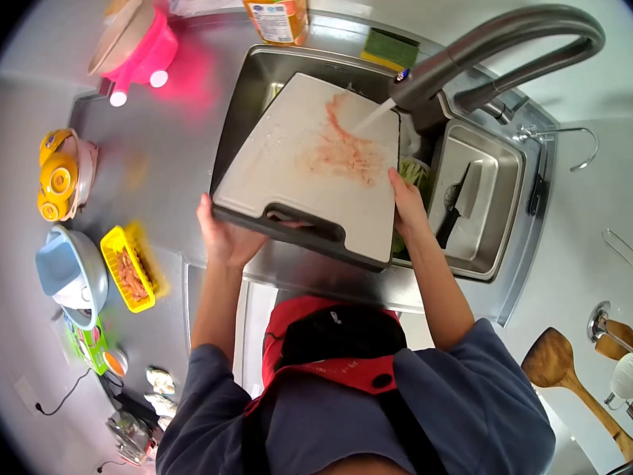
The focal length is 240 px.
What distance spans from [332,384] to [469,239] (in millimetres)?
547

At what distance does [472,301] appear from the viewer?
0.600 meters

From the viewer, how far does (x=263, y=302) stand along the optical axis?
1.428 metres

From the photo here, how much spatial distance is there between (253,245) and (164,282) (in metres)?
0.370

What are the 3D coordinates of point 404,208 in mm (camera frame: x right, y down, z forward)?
(139, -46, 365)

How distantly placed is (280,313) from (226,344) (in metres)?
0.284

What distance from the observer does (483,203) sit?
55.9 centimetres

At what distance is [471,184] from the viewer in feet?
1.801

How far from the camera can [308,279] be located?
58.0 cm

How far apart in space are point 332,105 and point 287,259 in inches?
13.82

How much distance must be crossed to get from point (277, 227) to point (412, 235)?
0.206m

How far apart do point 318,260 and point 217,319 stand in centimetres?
29.4

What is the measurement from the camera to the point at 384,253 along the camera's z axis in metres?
0.336

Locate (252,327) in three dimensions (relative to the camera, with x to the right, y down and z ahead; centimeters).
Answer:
(-41.4, 56.8, 144.4)

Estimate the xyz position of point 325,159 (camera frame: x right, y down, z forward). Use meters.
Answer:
(0.014, -0.124, 0.374)

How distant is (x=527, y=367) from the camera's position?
24.1cm

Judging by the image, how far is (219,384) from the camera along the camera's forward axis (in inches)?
10.84

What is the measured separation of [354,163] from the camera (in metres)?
0.387
